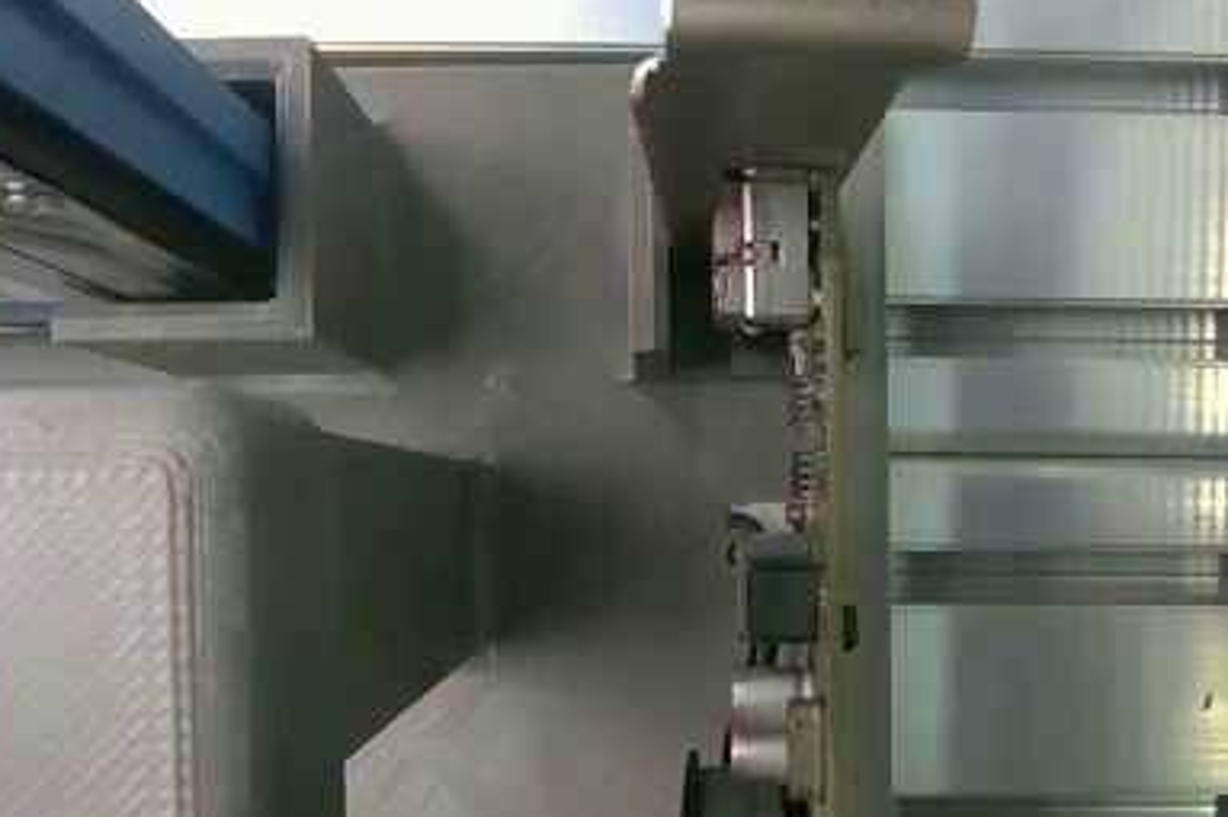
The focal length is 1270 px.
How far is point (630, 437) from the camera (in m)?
0.199
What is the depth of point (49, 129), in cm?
10.5
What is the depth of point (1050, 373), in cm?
20.5
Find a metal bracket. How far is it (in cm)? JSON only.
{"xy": [796, 30], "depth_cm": 7.7}
